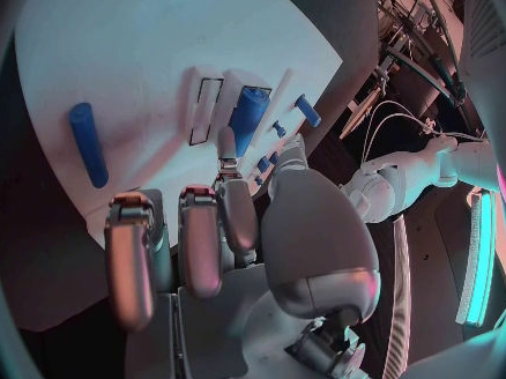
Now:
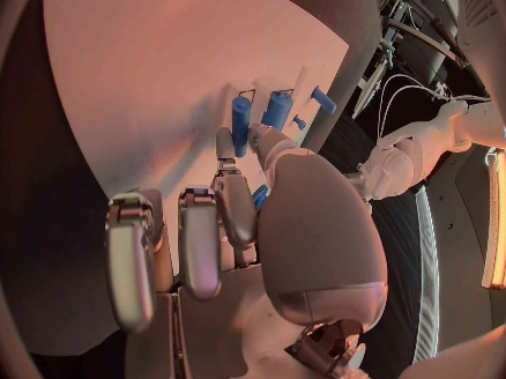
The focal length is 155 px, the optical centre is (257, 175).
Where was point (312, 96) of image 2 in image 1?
[296, 104]
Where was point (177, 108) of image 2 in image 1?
[130, 85]
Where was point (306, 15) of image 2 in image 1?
[297, 11]
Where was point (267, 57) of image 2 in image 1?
[244, 47]
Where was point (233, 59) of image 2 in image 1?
[202, 40]
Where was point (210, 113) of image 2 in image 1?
[171, 99]
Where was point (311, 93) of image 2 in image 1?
[295, 100]
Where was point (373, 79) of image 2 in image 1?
[364, 104]
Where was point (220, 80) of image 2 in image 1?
[183, 62]
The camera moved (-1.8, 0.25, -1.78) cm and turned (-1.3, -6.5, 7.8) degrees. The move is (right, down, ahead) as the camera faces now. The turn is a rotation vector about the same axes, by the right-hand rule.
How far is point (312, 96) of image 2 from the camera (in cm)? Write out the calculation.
Match in image 1: (296, 104)
Lens distortion: too large to triangulate
Depth by eye: about 23.0 cm
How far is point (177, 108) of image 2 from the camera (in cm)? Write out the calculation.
Match in image 1: (130, 85)
Lens distortion: too large to triangulate
Depth by eye: about 9.3 cm
